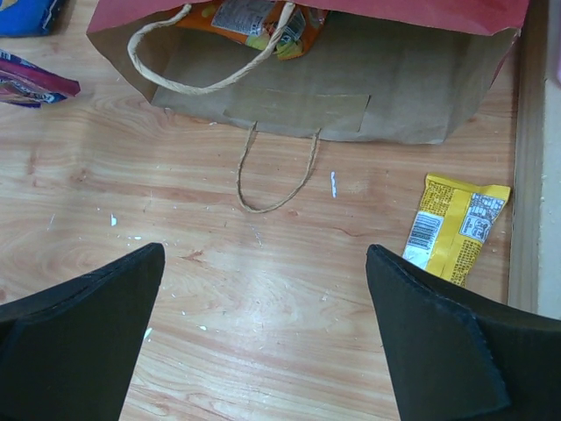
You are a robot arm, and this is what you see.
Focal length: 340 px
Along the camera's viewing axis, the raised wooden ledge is 25.7 cm out.
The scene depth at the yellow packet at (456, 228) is 26.9 cm.
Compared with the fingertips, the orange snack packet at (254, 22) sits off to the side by 1.8 cm left.
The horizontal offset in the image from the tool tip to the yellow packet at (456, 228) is 14.8 cm right.
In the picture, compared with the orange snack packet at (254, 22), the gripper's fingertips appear lower.
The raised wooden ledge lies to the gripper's right.
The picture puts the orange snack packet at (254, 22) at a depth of 35.1 cm.
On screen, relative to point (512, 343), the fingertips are higher.
